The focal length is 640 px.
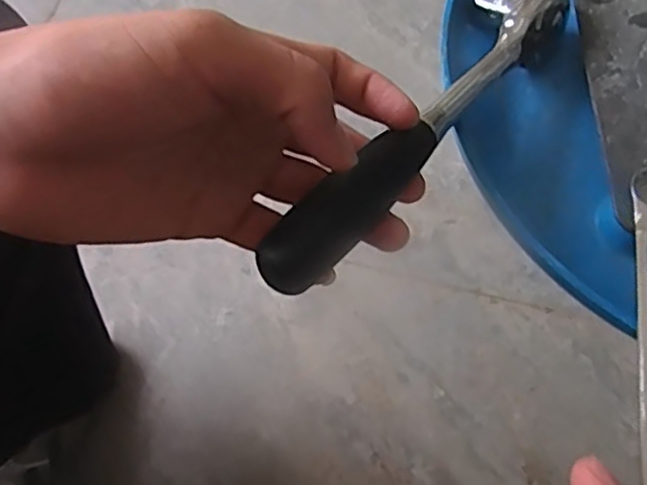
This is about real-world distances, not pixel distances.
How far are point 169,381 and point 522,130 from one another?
0.441 m

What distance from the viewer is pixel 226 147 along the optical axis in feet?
0.727

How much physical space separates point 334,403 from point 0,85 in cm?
46.9

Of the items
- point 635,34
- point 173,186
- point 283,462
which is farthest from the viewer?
point 283,462

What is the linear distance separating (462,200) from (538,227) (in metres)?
0.389

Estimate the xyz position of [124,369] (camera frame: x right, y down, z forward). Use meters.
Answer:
(-0.182, 0.117, 0.625)

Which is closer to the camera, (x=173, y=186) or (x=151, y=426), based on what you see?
(x=173, y=186)

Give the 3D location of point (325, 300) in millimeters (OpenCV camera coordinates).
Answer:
(3, 56, 637)

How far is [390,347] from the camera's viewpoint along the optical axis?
23.81 inches

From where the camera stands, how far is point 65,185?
19.2 centimetres

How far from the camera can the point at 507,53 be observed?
27.1cm

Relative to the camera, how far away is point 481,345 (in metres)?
0.600

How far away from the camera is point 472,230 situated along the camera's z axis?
0.636 metres

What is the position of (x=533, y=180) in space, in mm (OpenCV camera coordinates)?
(92, -27, 274)

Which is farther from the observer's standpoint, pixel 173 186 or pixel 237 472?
pixel 237 472

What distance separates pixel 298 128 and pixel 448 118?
8.9cm

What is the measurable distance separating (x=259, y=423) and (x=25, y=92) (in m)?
0.467

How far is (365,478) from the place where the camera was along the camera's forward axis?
57.0 cm

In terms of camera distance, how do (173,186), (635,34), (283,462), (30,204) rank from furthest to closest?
(283,462)
(635,34)
(173,186)
(30,204)

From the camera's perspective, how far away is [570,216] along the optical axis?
0.265 m

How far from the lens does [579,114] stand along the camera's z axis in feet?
0.929

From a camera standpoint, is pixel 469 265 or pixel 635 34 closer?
pixel 635 34

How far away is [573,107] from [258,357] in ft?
1.347
